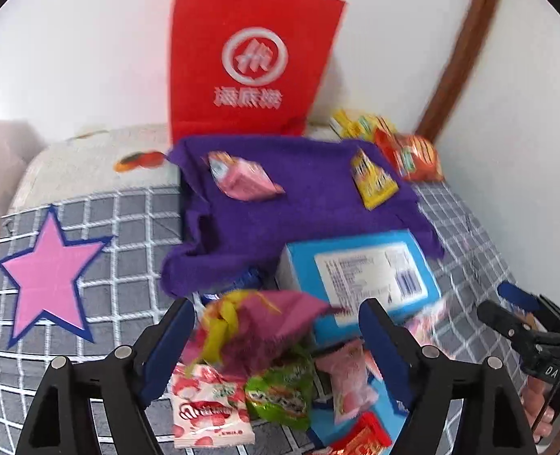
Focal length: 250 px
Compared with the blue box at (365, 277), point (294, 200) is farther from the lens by 12 cm.
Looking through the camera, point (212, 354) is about 12 cm away.
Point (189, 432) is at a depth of 13 cm.
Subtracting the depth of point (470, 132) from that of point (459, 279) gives -21 cm.
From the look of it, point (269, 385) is 15 cm from the camera.
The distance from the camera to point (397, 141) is 42 cm.
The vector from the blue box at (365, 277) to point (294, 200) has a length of 16 cm.
